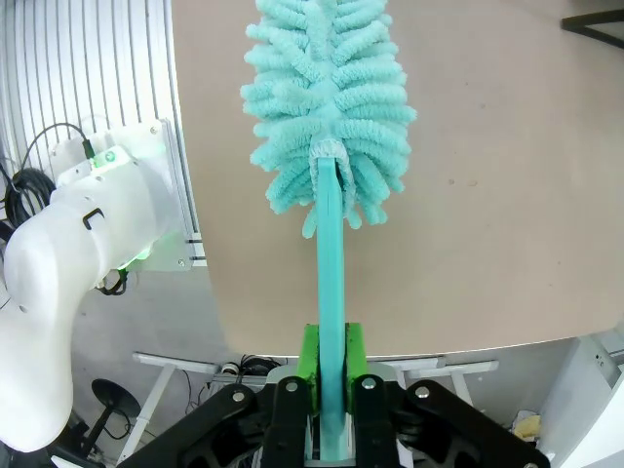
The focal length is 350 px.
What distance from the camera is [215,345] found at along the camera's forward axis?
1.680m

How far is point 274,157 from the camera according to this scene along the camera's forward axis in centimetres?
13.5

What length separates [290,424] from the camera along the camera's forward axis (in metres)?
0.086

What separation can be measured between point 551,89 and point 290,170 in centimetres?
31.3

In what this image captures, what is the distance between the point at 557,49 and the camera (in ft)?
0.836

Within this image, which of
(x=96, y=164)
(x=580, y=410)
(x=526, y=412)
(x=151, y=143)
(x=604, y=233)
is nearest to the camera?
(x=604, y=233)

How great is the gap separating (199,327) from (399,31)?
1.621m

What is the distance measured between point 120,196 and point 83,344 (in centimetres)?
197.8

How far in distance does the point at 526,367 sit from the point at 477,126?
1774 millimetres

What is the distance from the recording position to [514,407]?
1705mm

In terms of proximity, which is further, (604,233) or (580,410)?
(580,410)

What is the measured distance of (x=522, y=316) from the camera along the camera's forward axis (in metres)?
0.388

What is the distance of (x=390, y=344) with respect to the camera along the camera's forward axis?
41.7cm

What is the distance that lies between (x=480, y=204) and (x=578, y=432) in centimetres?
185.2

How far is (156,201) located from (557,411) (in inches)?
87.13

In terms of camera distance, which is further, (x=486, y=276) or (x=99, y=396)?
(x=99, y=396)

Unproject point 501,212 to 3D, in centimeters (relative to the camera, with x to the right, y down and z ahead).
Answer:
(20.2, -3.2, 33.4)

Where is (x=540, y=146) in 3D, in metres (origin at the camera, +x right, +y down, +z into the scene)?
(0.237, -0.099, 0.301)

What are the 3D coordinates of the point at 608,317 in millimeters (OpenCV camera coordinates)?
(446, 112, 382)

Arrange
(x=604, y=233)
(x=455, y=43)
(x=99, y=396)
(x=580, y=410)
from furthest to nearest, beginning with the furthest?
(x=99, y=396) > (x=580, y=410) > (x=604, y=233) > (x=455, y=43)

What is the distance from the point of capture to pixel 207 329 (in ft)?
5.369

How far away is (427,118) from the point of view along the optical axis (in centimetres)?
30.3

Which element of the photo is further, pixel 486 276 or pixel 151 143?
pixel 151 143
